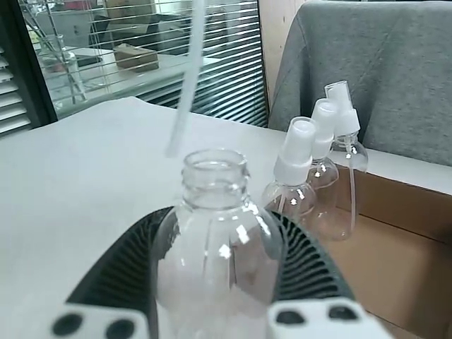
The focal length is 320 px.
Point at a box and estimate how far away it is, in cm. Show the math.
Pixel: (135, 59)
Edges: (114, 54), (158, 65)
Apparent span = sqrt((158 - 114)^2 + (65 - 54)^2) = 45 px
Physical span ≈ 11.4 cm
Distance = focal length * physical span / apparent span = 320 * 11.4 / 45 = 81.1 cm
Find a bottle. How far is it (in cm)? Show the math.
Pixel: (217, 250)
Edges: (153, 244), (282, 244)
Apparent span = 282 - 153 = 129 px
Physical span ≈ 4.2 cm
Distance = focal length * physical span / apparent span = 320 * 4.2 / 129 = 10.4 cm
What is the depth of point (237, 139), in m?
0.51
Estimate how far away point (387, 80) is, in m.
0.38
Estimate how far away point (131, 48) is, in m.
0.76
